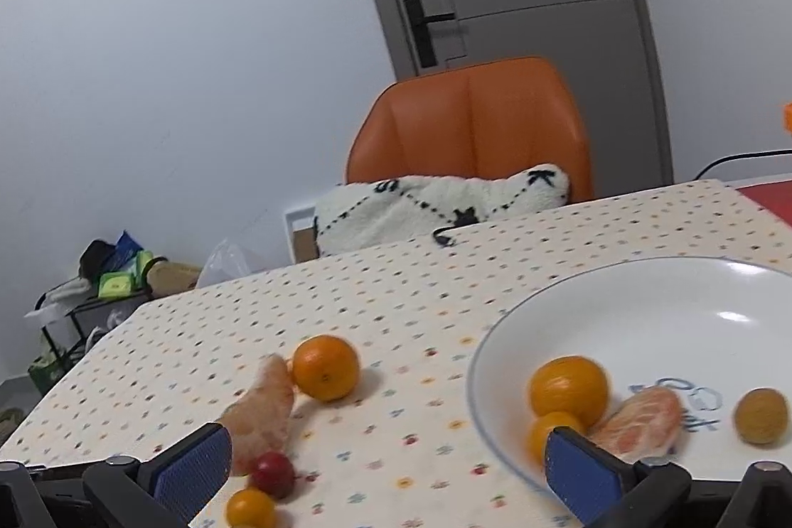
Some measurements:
<question>The orange at pixel (325, 364) — how wide is it in reality?</question>
<answer>4.2 cm</answer>
<question>For this image, determine the depth of the orange at pixel (325, 364).</question>
<answer>31.9 cm</answer>
<question>Give me the depth of the white plate.</question>
<answer>26.7 cm</answer>
<question>From where this photo was taken, how far away is the red fruit at pixel (273, 473)?</question>
<answer>25.8 cm</answer>
